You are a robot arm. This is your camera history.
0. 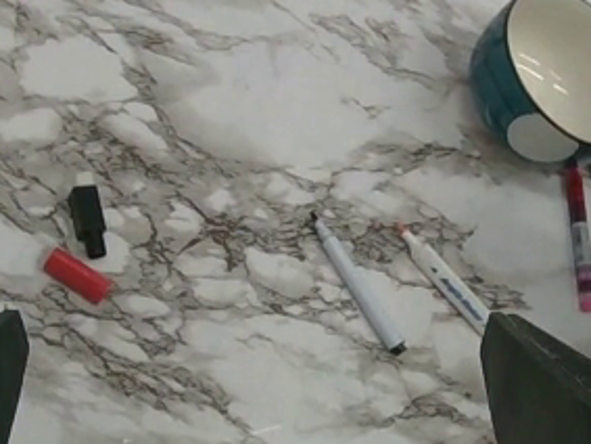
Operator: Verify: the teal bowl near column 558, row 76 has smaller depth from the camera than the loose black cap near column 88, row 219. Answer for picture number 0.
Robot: nope
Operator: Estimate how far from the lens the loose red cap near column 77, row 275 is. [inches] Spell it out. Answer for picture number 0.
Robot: fifteen inches
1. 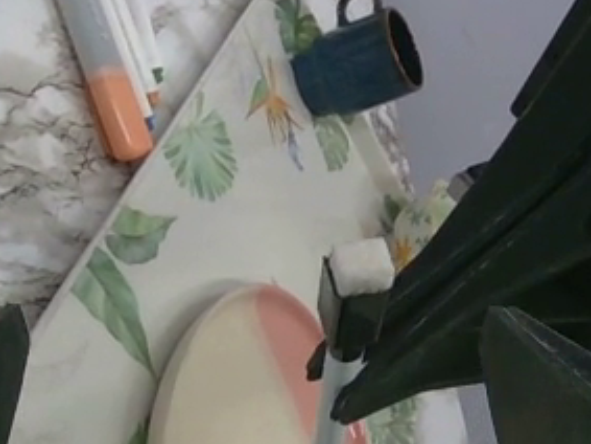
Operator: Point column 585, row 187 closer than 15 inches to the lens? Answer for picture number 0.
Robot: nope
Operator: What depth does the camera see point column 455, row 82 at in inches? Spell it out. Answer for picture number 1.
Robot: thirty-three inches
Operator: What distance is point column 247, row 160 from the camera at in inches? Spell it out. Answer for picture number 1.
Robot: twenty inches
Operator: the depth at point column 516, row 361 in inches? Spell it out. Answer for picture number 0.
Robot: five inches
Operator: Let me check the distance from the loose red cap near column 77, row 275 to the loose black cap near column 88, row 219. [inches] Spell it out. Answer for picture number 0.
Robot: one inch
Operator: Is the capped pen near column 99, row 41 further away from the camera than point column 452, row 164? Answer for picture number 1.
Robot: nope
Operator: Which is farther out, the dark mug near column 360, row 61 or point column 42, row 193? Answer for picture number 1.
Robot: the dark mug near column 360, row 61
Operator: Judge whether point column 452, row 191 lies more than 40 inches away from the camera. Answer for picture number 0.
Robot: nope
